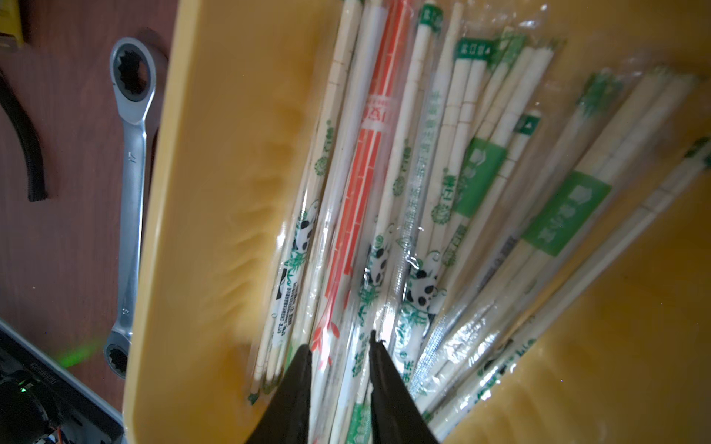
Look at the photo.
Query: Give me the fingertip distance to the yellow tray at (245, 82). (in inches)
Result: about 3.9in
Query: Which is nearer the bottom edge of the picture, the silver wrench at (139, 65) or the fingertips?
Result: the fingertips
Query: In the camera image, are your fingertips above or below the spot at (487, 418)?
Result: above
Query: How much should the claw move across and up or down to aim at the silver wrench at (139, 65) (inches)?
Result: left by 4.3in; up by 3.8in
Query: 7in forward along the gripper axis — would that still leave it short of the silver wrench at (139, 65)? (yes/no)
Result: no
